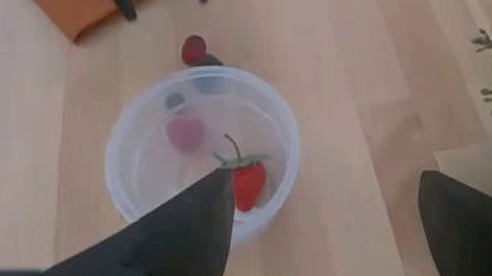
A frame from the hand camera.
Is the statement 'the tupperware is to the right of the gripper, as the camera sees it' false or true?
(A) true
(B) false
B

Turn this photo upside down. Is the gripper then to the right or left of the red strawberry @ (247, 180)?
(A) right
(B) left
B

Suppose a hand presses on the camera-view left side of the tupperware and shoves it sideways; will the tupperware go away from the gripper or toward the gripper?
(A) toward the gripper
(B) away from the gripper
A

